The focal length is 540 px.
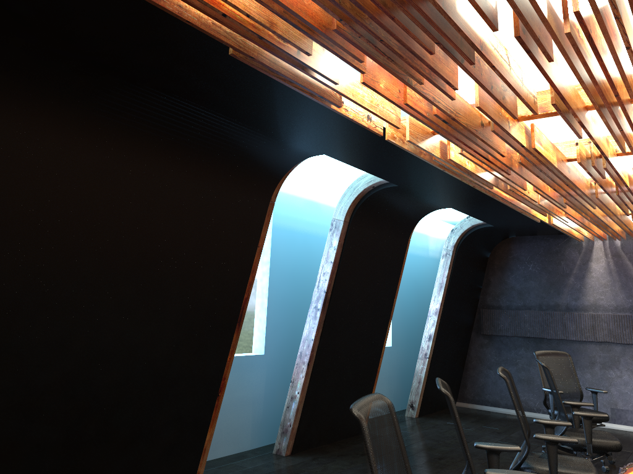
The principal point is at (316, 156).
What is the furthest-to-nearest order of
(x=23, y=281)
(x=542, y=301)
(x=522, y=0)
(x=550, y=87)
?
(x=542, y=301) > (x=23, y=281) > (x=550, y=87) > (x=522, y=0)

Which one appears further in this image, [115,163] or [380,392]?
[380,392]

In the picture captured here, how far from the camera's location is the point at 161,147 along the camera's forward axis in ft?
14.0

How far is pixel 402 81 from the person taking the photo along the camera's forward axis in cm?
310

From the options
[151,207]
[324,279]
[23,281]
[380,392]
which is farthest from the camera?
[380,392]

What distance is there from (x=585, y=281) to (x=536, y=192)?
4470 mm

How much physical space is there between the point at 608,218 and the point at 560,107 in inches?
202

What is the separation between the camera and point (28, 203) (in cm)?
357

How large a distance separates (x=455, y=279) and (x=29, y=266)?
23.3ft

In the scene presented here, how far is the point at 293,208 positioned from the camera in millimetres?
7609

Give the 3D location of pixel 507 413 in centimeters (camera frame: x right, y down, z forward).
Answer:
(331, 447, 941)

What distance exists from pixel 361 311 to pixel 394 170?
91.6 inches

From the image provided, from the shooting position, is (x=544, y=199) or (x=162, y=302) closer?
(x=162, y=302)

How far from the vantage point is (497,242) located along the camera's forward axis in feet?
33.4

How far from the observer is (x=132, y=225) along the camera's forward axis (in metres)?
4.20

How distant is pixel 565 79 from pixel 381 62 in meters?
1.27

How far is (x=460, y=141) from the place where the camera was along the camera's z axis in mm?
4113

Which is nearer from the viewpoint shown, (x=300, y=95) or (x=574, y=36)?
(x=574, y=36)

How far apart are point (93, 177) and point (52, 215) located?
0.37 meters

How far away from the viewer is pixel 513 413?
9352mm

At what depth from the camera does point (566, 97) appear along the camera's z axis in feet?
10.8

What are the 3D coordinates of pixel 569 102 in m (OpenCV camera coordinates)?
(1.55, -0.33, 3.34)

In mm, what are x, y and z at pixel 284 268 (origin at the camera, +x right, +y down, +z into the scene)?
(-435, 1510, 7273)
